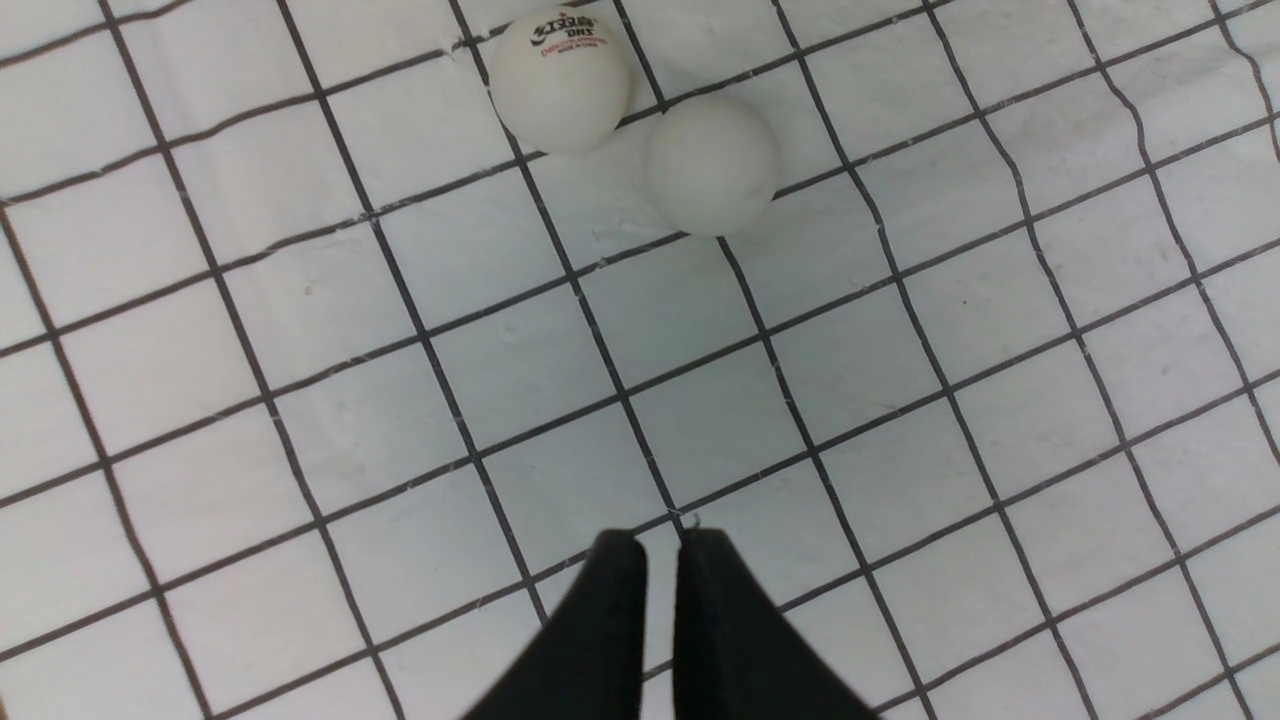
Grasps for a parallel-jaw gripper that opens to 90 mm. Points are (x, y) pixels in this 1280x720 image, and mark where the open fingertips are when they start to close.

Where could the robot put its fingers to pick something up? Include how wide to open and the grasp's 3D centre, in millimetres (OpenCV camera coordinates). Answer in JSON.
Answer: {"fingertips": [[617, 125], [789, 232]], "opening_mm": 61, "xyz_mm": [18, -58, 272]}

